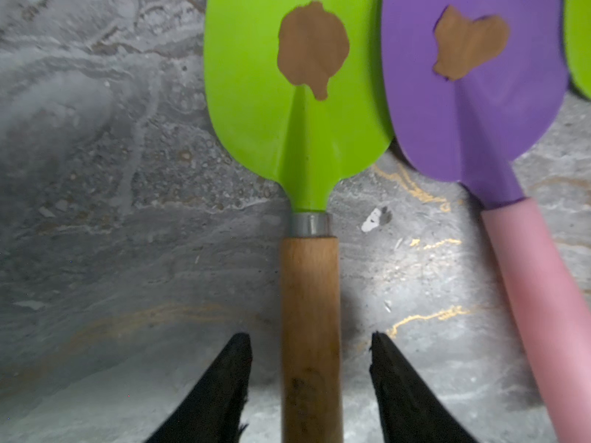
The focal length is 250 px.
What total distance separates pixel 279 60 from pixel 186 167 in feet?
0.17

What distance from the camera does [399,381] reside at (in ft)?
0.23

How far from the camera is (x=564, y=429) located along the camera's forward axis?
0.264 feet

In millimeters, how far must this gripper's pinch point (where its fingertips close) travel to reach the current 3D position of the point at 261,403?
43

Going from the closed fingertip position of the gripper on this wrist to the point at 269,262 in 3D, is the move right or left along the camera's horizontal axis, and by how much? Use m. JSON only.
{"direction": "left", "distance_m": 0.018}

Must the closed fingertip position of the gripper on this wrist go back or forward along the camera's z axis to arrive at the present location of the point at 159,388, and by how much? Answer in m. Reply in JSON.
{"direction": "forward", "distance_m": 0.021}

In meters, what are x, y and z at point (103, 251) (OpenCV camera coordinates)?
(-0.079, 0.011, 0.110)

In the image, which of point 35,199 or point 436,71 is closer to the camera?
point 436,71

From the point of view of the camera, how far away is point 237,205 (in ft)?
0.34

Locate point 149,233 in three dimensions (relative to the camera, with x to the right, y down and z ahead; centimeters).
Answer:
(-6.0, 0.4, 10.8)

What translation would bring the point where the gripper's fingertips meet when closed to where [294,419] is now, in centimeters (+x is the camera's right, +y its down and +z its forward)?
(-0.7, 1.0, -1.9)

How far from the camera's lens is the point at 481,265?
0.335 ft

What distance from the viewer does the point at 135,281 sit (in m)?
0.11

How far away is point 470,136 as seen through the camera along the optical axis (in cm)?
9.1

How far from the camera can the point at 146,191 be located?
106mm

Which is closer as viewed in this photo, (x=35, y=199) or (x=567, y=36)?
(x=567, y=36)

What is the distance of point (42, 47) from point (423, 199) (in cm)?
15.9

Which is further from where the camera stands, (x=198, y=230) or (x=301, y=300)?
(x=198, y=230)

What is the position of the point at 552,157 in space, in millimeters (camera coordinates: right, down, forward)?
(107, -25, 94)

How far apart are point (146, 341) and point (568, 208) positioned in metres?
0.19

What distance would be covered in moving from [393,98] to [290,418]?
105mm

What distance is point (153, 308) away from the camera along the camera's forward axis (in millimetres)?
113

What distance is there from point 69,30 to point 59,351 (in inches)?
4.87

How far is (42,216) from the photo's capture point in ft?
0.36

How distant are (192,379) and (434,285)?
0.11 metres
